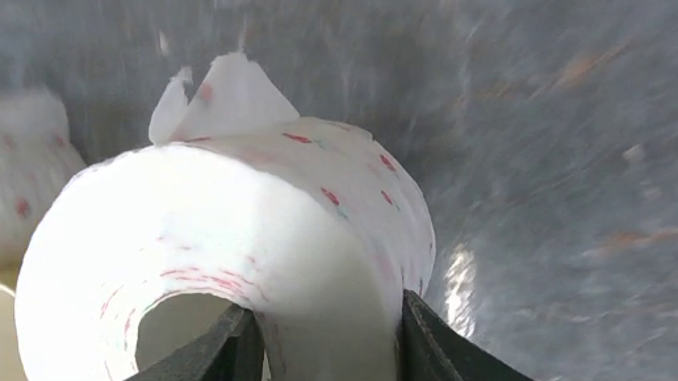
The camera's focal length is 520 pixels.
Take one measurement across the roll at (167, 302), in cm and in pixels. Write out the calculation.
Real size: about 10.0 cm
Edges: (21, 270), (395, 353)
Size in the image = sqrt((395 - 21)^2 + (353 - 270)^2) = 383 px
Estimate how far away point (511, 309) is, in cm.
30.0
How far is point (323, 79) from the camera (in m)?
0.308
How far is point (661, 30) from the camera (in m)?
0.280
